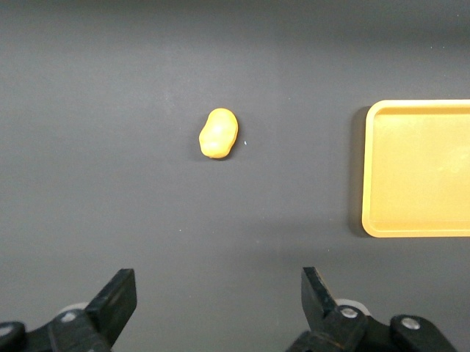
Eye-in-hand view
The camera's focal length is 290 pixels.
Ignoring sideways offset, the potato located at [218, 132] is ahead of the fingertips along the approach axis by 0.361 metres.
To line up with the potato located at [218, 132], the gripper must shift left.
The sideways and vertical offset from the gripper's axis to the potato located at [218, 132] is 0.024 metres to the left and 0.116 metres up.
